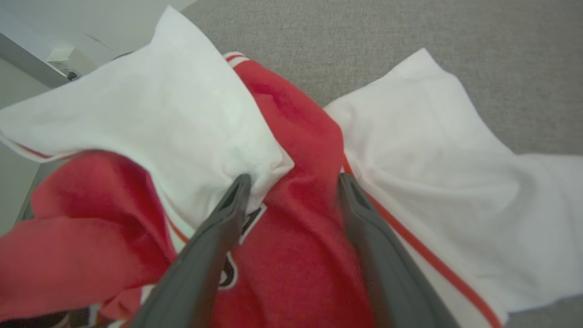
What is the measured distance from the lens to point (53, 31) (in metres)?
0.443
